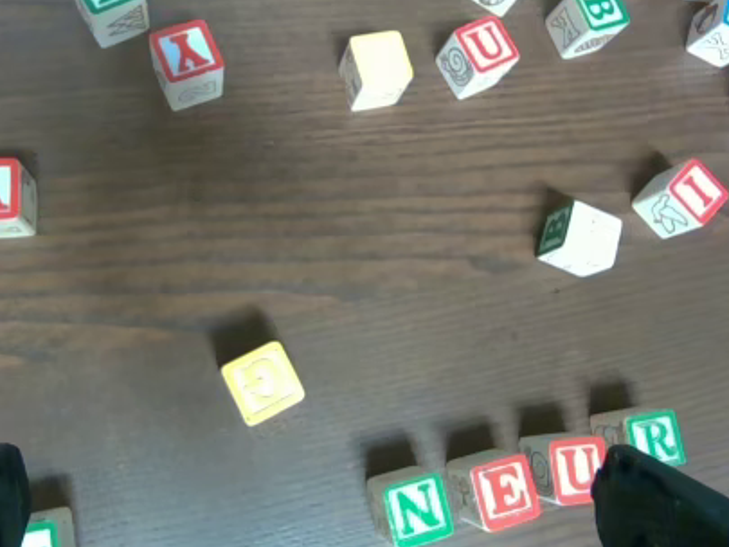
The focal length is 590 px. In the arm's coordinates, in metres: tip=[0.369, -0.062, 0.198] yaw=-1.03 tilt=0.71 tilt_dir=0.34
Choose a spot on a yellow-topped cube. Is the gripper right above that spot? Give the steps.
Yellow-topped cube: at (377, 71)
Where the gripper would land: (229, 435)
Error right in the picture ≈ 0.067 m
Error up in the picture ≈ 0.188 m
Picture right, in the arm's axes = (cos(yaw), sin(yaw)) = (cos(-1.03), sin(-1.03)) = (0.515, -0.857)
Picture up, in the arm's axes = (-sin(yaw), cos(yaw)) = (0.857, 0.515)
Move = error right × picture right + error up × picture up = 0.067 × (0.515, -0.857) + 0.188 × (0.857, 0.515) = (0.196, 0.039) m
Goal = tip + move = (0.369, -0.062) + (0.196, 0.039) = (0.565, -0.023) m
Length of the move = √(0.196² + 0.039²) = 0.200 m
Lined up (within 0.02 m)? 0.200 ≥ 0.02, so no
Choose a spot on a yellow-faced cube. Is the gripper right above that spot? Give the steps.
Yellow-faced cube: at (263, 385)
Where the gripper would land: (229, 435)
Error right in the picture ≈ 0.013 m
Error up in the picture ≈ 0.024 m
Picture right, in the arm's axes = (cos(yaw), sin(yaw)) = (cos(-1.03), sin(-1.03)) = (0.515, -0.857)
Picture up, in the arm's axes = (-sin(yaw), cos(yaw)) = (0.857, 0.515)
Move = error right × picture right + error up × picture up = 0.013 × (0.515, -0.857) + 0.024 × (0.857, 0.515) = (0.027, 0.001) m
Goal = tip + move = (0.369, -0.062) + (0.027, 0.001) = (0.396, -0.061) m
Length of the move = √(0.027² + 0.001²) = 0.027 m
Lined up (within 0.02 m)? 0.027 ≥ 0.02, so no
